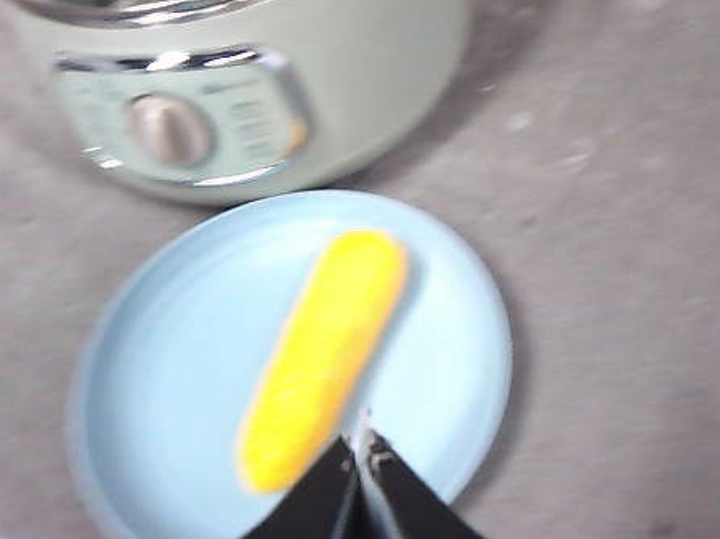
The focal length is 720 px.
- the stubby yellow-orange corn tip-to-tip length (cm): 13.3
- breadth of the stubby yellow-orange corn (cm): 3.9
- straight-line distance the stubby yellow-orange corn seen at (x=350, y=297) to the shallow light-blue plate seen at (x=182, y=342) (cm): 9.7
